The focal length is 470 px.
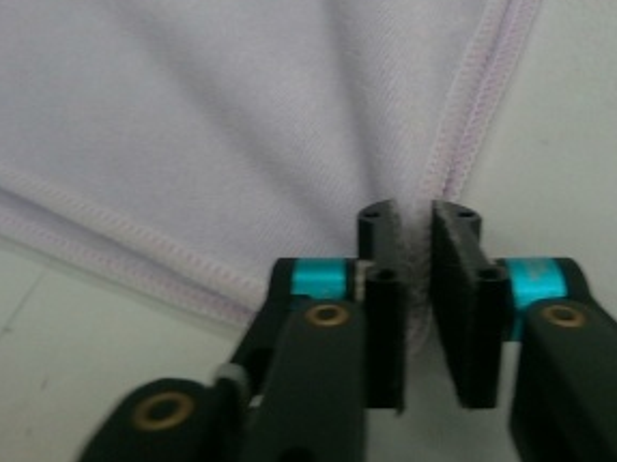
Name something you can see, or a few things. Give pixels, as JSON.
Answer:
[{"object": "hem", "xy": [413, 243]}]

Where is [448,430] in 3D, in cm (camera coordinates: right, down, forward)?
(2.9, 4.2, 9.4)

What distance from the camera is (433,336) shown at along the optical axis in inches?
3.56

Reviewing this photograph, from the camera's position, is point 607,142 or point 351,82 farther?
point 351,82

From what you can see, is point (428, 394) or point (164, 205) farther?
point (164, 205)

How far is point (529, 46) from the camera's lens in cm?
12.9

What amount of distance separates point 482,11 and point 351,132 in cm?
6.2

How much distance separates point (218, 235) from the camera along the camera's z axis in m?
0.12

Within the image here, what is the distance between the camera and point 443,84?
130 millimetres

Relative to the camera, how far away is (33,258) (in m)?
0.14

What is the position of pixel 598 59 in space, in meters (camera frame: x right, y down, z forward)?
(0.082, -0.049, 0.121)

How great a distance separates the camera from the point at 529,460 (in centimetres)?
6.4

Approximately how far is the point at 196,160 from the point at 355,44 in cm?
5.9

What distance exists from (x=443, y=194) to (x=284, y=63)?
0.07m

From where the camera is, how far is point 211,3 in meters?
0.17

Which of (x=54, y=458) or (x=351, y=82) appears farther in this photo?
(x=351, y=82)

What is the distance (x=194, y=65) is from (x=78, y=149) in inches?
1.79

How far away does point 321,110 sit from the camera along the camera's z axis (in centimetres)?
13.3
